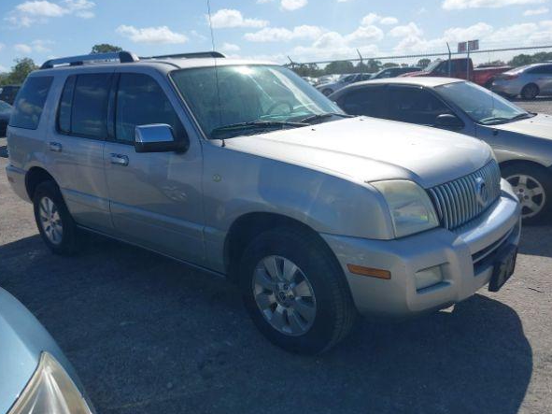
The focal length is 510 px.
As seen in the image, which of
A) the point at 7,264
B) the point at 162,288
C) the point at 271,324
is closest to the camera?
the point at 271,324

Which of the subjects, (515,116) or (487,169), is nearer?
(487,169)

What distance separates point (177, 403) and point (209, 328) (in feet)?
2.77

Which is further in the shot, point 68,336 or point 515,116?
point 515,116

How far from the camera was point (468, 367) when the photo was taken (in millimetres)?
3033

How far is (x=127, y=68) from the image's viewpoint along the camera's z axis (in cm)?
419

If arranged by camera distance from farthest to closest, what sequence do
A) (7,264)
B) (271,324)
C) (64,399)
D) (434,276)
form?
(7,264) > (271,324) > (434,276) > (64,399)

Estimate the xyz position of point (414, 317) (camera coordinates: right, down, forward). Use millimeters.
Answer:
(763, 609, 2828)

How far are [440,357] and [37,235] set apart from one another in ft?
16.5

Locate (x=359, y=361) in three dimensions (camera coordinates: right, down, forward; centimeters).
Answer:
(52, 96, 317)

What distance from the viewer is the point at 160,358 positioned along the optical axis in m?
3.30

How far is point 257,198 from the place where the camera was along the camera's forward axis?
312 centimetres

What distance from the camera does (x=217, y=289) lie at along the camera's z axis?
433cm

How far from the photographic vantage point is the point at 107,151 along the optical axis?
4.21 meters

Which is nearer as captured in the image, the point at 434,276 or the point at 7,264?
the point at 434,276

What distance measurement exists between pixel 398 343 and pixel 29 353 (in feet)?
7.71

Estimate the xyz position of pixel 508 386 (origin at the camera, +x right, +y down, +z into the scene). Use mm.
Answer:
(1289, 994, 2839)

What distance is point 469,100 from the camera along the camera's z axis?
20.2 feet

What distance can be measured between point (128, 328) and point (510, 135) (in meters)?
4.35

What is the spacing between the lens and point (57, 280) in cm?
470

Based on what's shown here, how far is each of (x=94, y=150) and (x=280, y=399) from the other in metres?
2.68

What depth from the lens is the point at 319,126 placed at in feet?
12.6

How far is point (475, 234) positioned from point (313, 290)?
101cm
